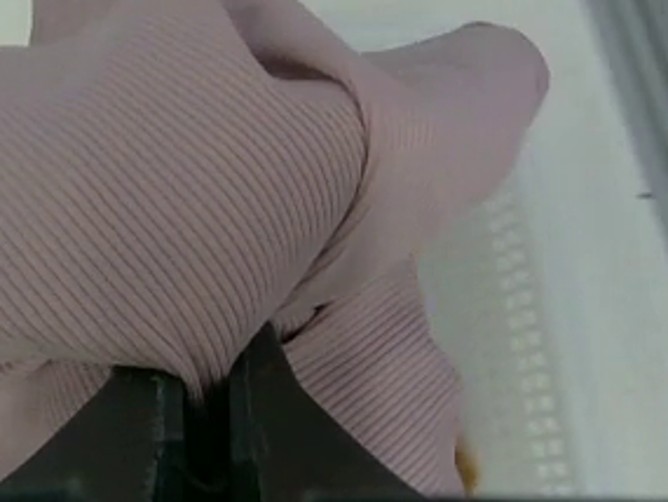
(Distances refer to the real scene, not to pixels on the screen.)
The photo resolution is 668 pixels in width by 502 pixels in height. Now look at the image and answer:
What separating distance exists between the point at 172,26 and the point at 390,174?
1.49 inches

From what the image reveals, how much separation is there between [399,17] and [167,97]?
0.516 meters

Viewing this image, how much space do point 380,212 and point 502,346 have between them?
0.396 m

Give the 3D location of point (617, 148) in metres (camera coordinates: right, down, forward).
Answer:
(0.178, -0.065, 0.605)

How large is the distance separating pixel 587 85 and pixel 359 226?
515mm

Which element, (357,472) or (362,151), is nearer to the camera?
(357,472)

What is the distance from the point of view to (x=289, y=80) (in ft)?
0.417

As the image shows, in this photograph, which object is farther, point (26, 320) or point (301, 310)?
point (301, 310)

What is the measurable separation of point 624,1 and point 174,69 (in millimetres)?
601

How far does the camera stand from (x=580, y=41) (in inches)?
24.59

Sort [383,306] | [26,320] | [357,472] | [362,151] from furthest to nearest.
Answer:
[383,306] > [362,151] > [26,320] > [357,472]

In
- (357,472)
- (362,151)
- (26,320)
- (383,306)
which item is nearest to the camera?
(357,472)

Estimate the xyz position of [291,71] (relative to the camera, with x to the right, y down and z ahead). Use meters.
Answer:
(-0.006, -0.026, 0.130)

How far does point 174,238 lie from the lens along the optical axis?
113 mm

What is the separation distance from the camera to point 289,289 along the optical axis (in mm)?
128

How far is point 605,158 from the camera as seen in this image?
1.975ft

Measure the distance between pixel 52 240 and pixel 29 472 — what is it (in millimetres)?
36

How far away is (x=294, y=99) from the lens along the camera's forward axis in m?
0.124

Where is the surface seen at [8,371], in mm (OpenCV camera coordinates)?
(-47, 18, 130)

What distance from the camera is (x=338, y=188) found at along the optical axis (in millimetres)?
129

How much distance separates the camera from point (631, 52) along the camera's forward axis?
25.34 inches

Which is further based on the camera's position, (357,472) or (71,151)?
(71,151)

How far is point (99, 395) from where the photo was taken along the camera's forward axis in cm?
10.3
